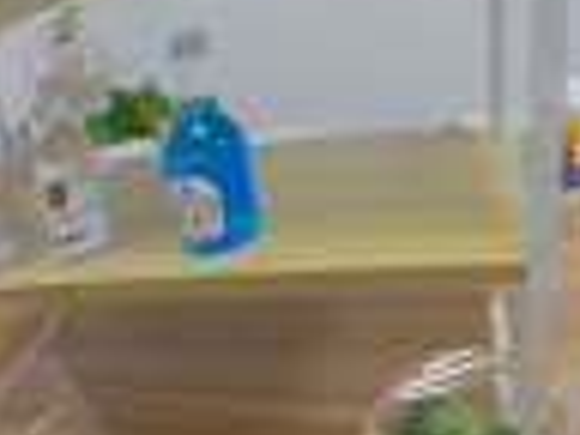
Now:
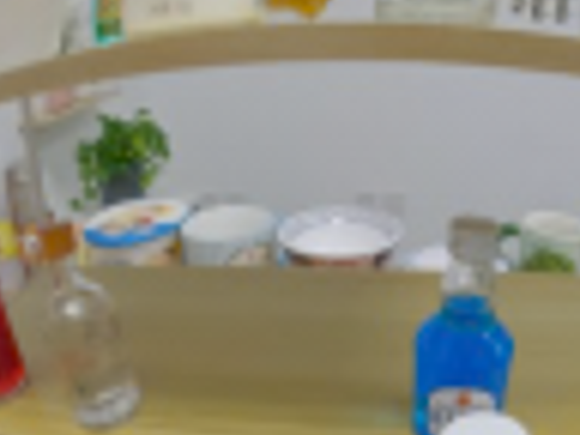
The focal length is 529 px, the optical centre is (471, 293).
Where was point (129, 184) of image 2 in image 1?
hidden
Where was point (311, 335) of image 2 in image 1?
[160, 192]
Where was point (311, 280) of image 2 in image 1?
hidden
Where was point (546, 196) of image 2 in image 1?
hidden
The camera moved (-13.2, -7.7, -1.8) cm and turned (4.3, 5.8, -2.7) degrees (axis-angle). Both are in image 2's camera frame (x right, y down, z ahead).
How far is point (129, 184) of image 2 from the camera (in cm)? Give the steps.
Match in image 1: hidden, so can't triangulate
Depth by eye ≈ 119.1 cm
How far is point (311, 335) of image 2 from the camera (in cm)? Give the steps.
Match in image 1: (160, 192)
Lens distortion: too large to triangulate
Depth by eye ≈ 29.2 cm
